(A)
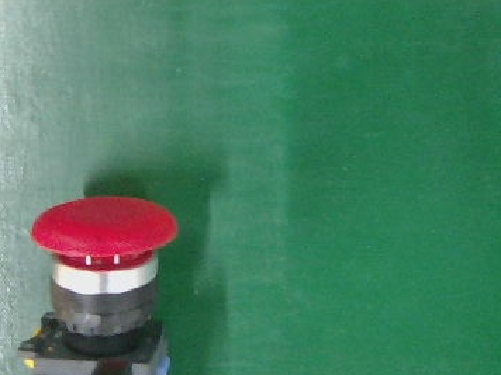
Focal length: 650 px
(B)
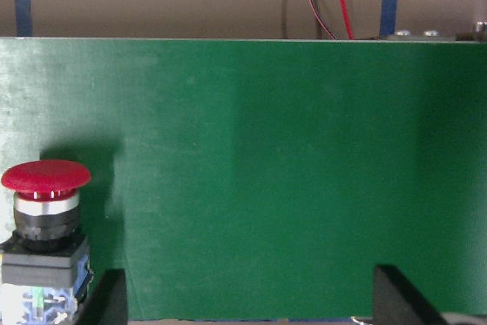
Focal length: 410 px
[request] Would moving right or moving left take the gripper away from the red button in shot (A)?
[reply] right
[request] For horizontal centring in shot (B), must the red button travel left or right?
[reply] right
